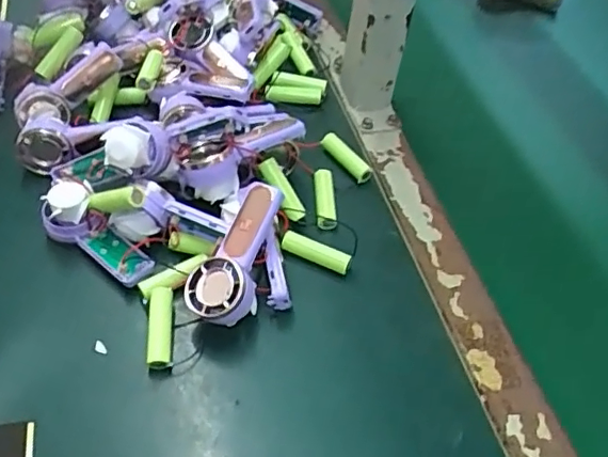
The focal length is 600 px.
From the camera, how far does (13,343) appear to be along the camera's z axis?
0.384 metres

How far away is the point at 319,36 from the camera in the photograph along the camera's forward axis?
24.87 inches

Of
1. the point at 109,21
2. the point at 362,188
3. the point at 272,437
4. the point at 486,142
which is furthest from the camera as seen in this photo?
the point at 486,142

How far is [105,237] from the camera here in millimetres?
424

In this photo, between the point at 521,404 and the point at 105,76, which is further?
the point at 105,76

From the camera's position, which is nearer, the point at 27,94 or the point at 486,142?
the point at 27,94

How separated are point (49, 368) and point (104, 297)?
0.184 ft

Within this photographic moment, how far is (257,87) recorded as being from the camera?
21.62 inches

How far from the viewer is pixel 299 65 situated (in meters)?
0.575

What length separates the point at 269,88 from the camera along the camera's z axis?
545mm

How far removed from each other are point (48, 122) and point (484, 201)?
1.469ft

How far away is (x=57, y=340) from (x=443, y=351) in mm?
249

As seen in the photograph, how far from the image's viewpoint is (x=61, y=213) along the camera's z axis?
16.17 inches

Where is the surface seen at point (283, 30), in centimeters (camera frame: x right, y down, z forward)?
(-2.0, -19.5, 59.1)

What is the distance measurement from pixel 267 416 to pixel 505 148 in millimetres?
416

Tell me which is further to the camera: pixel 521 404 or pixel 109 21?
pixel 109 21

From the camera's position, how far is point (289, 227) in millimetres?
444

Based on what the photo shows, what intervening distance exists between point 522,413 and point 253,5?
402 mm

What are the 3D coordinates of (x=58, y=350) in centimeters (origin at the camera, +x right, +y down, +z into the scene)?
(-15.5, 7.7, 37.8)

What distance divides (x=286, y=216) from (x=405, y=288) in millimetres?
99

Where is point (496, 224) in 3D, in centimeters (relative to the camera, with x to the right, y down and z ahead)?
(21.1, -0.4, 65.8)

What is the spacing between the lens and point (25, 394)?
0.365 m

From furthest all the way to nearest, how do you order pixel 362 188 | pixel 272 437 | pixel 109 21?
pixel 109 21, pixel 362 188, pixel 272 437
